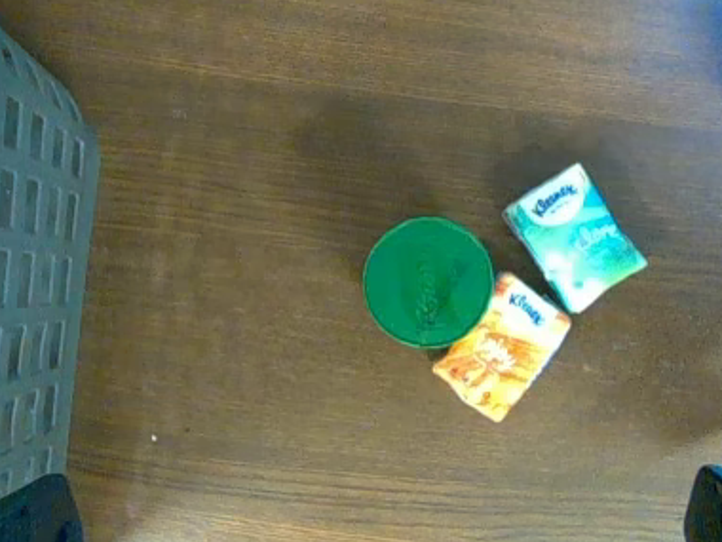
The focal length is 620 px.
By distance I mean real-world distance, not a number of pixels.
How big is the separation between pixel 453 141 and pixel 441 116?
1.8 cm

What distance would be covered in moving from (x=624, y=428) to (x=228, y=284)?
267 mm

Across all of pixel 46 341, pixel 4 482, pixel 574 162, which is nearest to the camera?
pixel 4 482

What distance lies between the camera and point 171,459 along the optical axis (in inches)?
15.70

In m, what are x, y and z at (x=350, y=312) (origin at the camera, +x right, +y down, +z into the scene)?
(-0.006, 0.027, 0.394)

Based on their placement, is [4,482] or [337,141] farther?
[337,141]

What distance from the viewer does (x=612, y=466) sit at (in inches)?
14.83

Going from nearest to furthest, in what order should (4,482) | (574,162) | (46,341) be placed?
(4,482) → (46,341) → (574,162)

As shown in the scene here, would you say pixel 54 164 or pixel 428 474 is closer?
pixel 54 164

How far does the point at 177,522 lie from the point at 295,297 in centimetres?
16.3

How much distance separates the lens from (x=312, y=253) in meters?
0.398

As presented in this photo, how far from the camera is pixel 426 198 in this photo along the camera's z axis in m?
0.394

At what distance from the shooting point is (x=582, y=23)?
392mm

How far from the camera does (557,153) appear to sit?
389 mm

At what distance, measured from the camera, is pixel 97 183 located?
412 millimetres

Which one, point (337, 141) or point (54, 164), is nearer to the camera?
point (54, 164)

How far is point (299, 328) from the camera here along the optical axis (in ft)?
1.301

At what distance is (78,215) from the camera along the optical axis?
39.0 centimetres

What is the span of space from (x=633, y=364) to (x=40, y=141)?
0.365 meters

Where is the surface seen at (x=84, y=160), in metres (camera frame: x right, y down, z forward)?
(-0.169, -0.068, 0.388)

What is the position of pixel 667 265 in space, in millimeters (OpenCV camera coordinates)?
(194, -4, 380)

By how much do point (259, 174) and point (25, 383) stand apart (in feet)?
0.595

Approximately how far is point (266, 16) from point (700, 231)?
31.0 centimetres
